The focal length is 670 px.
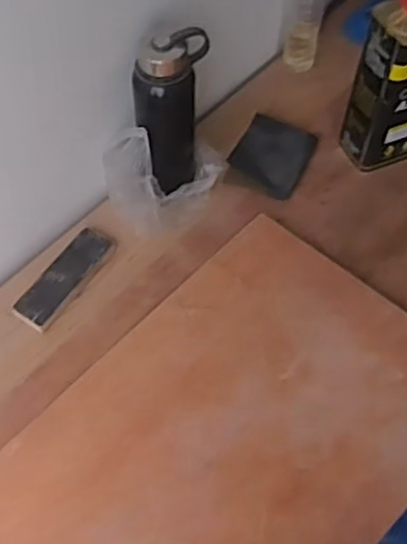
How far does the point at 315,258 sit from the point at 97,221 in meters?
0.334

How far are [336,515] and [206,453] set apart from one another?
0.556ft

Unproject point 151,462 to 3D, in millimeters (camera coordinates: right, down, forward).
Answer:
(-65, 238, 818)

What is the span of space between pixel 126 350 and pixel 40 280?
0.176 m

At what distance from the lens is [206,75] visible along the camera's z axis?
110.4 cm

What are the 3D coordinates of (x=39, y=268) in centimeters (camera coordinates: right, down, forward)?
(-24.5, -0.4, 98.7)

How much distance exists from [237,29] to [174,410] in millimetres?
615

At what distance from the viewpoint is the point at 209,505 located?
0.788 metres

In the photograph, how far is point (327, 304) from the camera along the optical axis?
3.064 feet

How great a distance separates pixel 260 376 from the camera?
87.8cm

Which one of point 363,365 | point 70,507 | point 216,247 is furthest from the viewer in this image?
point 216,247

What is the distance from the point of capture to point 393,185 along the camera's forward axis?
3.540 feet

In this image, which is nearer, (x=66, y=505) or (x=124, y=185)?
(x=66, y=505)

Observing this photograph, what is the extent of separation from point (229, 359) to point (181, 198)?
0.293m

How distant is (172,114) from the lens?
953 millimetres

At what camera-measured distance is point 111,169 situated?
38.75 inches

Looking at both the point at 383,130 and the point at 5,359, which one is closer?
the point at 5,359

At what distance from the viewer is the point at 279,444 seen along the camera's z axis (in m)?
0.832

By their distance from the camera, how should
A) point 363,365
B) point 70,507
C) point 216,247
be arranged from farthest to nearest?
point 216,247
point 363,365
point 70,507

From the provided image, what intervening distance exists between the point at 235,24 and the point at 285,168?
0.237 m

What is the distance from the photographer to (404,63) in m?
0.928

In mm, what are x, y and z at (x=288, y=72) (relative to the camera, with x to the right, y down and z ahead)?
(148, -351, 1233)

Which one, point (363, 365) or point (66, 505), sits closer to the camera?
point (66, 505)
